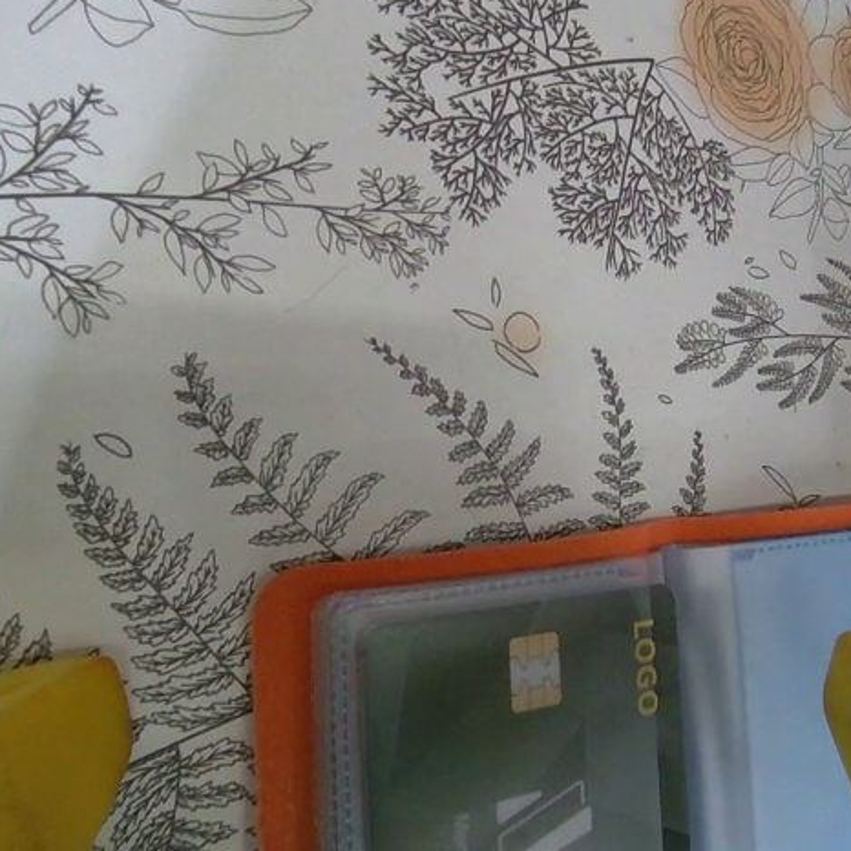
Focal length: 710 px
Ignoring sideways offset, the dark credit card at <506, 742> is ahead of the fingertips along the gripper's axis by 7 mm.
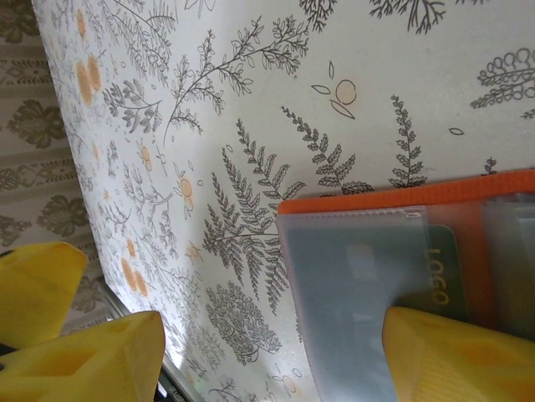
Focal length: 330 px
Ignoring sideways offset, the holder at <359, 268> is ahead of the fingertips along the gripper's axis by 10 mm.
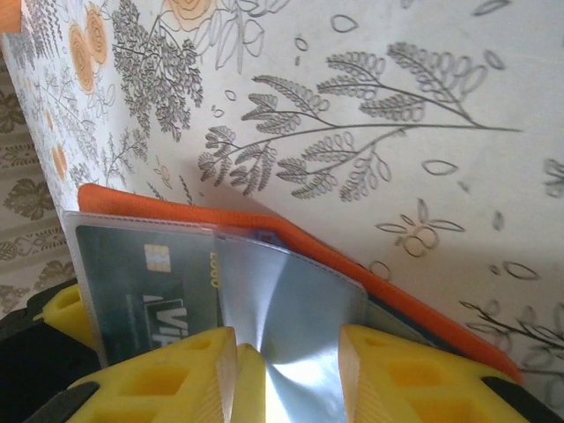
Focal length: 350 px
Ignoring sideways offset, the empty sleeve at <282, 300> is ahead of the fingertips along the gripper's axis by 16 mm.
